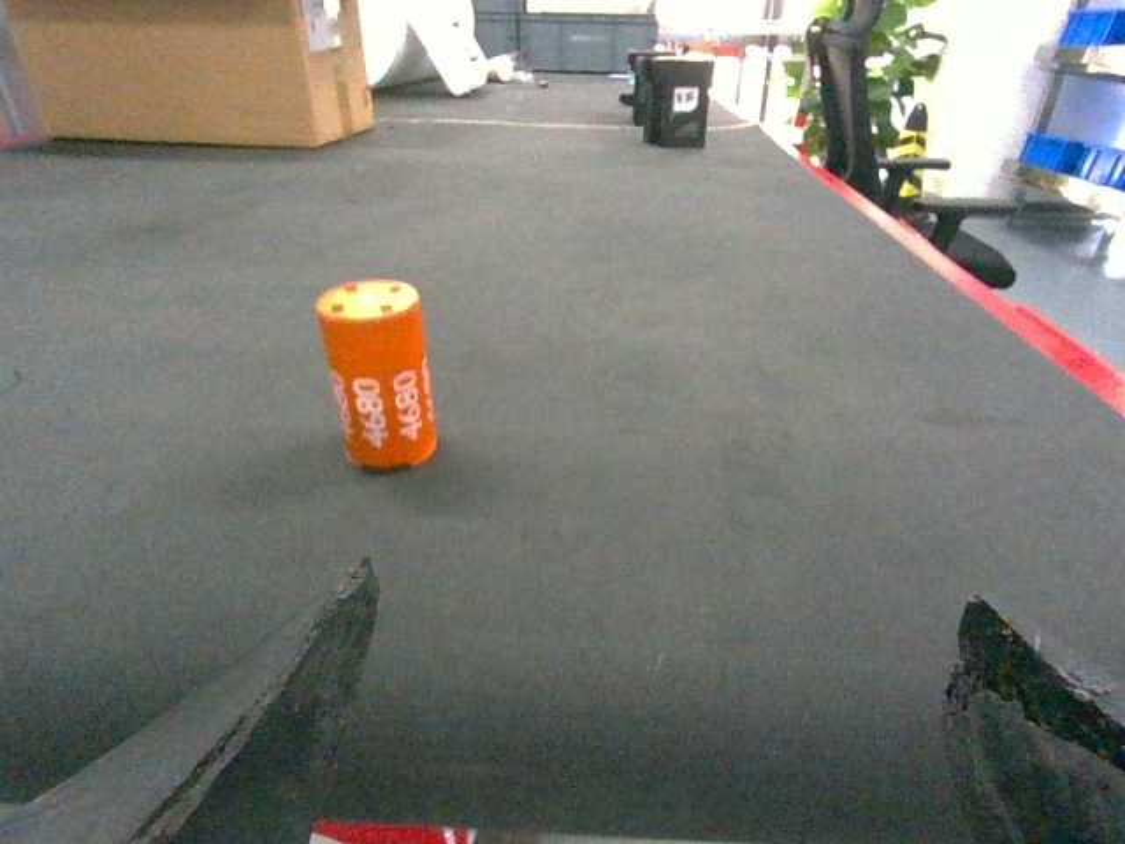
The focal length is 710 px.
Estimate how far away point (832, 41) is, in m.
1.77
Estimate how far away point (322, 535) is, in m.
0.30
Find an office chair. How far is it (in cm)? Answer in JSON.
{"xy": [849, 106], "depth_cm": 175.1}
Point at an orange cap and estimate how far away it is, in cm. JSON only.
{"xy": [378, 373], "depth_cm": 30.9}
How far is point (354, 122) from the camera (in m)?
1.23
